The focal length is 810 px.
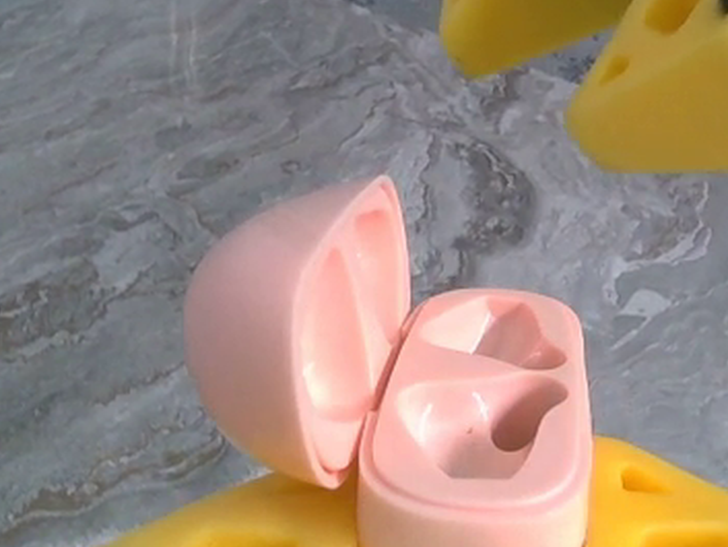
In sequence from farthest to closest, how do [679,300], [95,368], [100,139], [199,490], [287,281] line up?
[100,139] → [679,300] → [95,368] → [199,490] → [287,281]

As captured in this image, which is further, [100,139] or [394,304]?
[100,139]

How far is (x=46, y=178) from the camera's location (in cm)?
47.8

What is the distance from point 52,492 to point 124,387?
5.6cm

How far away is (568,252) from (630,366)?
0.294ft

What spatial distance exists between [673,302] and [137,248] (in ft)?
1.016

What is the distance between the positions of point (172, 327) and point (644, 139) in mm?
332

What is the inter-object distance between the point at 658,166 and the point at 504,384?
0.061m

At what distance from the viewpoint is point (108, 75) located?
1.834ft

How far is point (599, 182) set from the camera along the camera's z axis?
0.552m

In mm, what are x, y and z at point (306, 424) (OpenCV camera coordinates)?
(-4, 12, 65)

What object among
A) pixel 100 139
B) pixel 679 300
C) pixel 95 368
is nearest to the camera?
pixel 95 368

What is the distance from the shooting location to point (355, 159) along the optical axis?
530 mm

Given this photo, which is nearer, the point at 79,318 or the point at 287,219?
the point at 287,219

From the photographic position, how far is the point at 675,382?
429 millimetres

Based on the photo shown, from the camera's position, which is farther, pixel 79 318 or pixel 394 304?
pixel 79 318

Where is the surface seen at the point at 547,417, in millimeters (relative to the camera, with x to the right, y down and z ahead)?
(16, 12, 71)

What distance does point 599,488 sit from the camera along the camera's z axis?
7.5 centimetres

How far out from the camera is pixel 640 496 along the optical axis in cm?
7.3

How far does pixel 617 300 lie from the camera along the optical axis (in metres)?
0.470

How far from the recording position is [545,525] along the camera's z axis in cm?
6.1

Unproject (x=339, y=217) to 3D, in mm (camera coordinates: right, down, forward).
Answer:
(-2, -5, 73)
